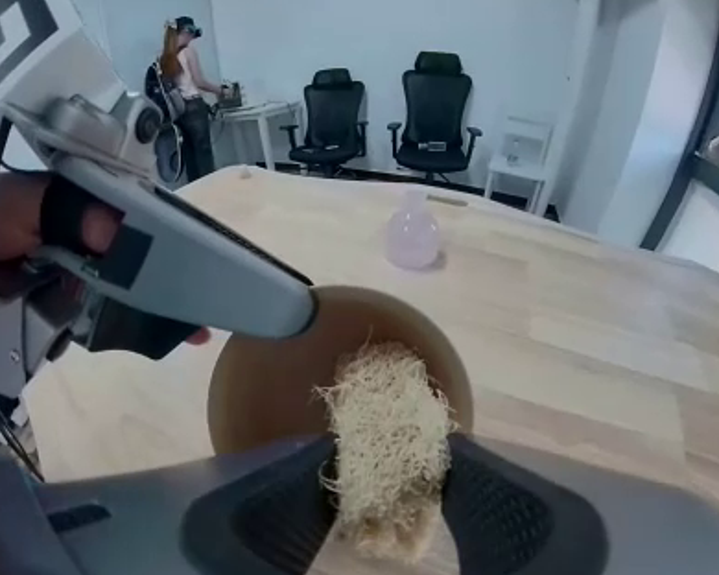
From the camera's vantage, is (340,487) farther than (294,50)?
No

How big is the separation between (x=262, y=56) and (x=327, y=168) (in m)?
1.439

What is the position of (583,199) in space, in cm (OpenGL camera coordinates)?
(135.5, 55.8, -135.7)

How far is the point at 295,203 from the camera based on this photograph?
555mm

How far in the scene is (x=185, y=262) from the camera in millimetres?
84

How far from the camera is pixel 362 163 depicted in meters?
2.528

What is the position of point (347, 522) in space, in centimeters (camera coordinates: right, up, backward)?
(-0.6, -8.4, -8.2)

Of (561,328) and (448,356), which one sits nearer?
(448,356)

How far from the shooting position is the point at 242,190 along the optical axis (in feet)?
2.119

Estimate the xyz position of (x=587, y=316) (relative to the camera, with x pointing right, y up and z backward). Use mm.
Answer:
(282, -34, -279)

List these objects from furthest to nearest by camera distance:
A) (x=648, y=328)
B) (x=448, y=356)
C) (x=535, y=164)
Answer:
(x=535, y=164), (x=648, y=328), (x=448, y=356)

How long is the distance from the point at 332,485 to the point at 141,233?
0.105m

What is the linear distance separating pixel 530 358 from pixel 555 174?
1.952 metres

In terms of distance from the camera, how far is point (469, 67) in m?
1.701

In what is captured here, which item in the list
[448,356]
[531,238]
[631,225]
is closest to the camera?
[448,356]

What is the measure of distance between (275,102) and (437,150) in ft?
5.488

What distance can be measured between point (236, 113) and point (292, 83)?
624mm

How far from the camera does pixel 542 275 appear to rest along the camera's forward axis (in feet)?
1.124

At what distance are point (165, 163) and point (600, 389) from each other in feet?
9.629

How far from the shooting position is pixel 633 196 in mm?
901

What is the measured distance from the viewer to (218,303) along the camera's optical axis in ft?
0.313

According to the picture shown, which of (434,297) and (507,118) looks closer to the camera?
(434,297)

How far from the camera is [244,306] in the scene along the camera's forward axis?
100 millimetres
